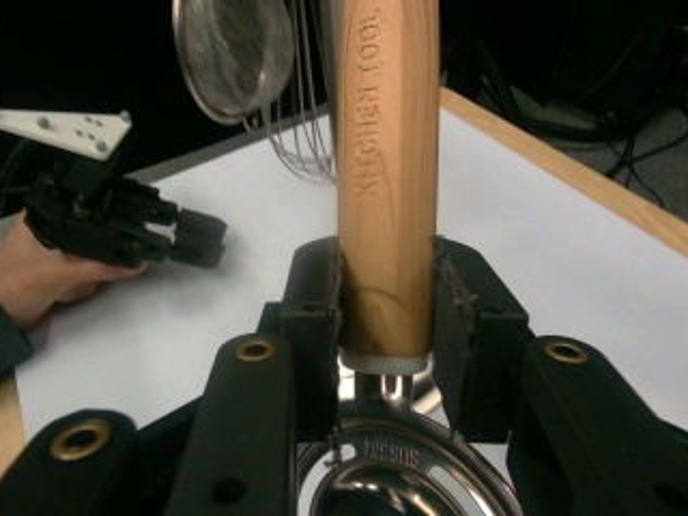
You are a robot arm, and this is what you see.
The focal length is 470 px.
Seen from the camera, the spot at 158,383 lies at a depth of 13.3 in.
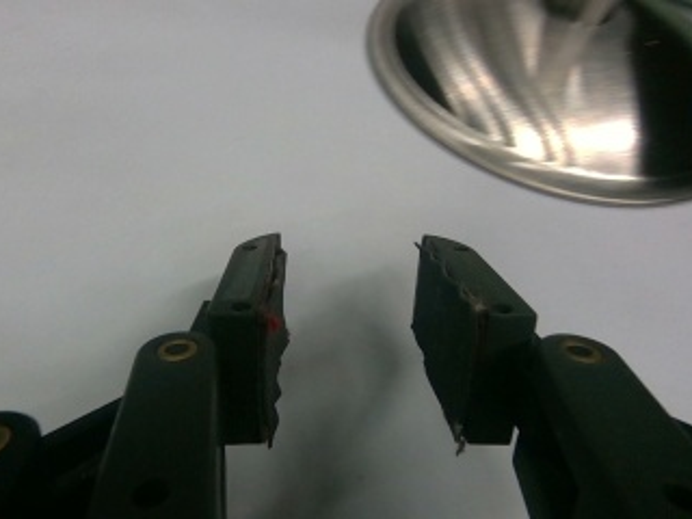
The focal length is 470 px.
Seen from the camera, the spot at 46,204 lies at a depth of 5.0 in.
